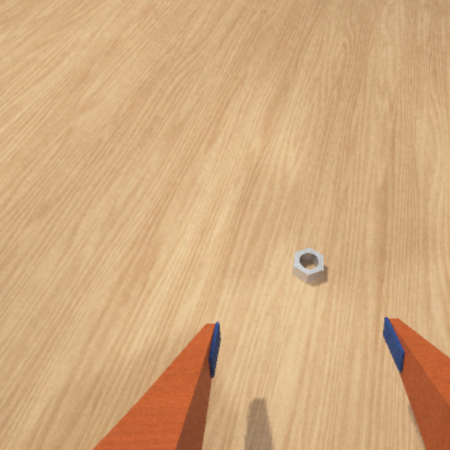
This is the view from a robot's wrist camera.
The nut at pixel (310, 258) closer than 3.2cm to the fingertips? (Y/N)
N

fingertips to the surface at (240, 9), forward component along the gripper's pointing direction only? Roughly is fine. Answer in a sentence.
Measured along the approach axis, the fingertips are short of the surface at (240, 9) by 34cm.

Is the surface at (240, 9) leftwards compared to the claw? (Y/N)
Y

